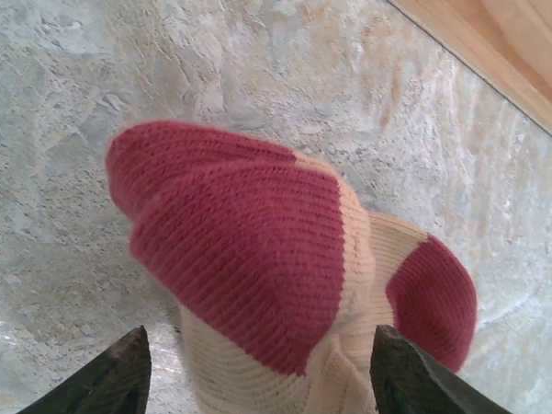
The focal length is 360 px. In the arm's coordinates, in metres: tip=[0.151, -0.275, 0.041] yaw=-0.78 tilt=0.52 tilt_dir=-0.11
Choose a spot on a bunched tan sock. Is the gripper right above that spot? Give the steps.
Bunched tan sock: at (267, 277)
Where the gripper would land: (262, 346)
Error right in the image ≈ -0.003 m
Error up in the image ≈ 0.023 m
Image right, in the arm's axes = (cos(yaw), sin(yaw)) = (cos(-0.78), sin(-0.78)) = (0.711, -0.703)
Image up, in the arm's axes = (-sin(yaw), cos(yaw)) = (0.703, 0.711)
Move = error right × image right + error up × image up = -0.003 × (0.711, -0.703) + 0.023 × (0.703, 0.711) = (0.014, 0.018) m
Target = tip + move = (0.151, -0.275) + (0.014, 0.018) = (0.165, -0.257) m
Length of the move = √(0.014² + 0.018²) = 0.023 m
Lined up (within 0.02 m)? 0.023 ≥ 0.02, so no
